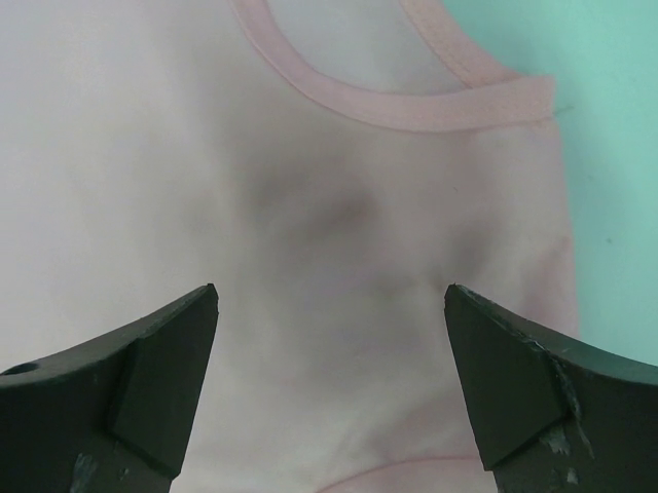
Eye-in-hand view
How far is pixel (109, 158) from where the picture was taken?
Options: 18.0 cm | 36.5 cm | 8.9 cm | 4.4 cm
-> 18.0 cm
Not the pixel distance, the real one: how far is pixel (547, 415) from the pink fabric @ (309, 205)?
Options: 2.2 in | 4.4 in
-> 4.4 in
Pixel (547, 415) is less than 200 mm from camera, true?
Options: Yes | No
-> Yes
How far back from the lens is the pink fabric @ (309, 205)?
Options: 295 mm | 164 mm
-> 164 mm
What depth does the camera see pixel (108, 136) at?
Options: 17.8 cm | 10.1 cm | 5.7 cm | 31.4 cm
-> 17.8 cm
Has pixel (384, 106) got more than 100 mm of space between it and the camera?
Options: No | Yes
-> Yes
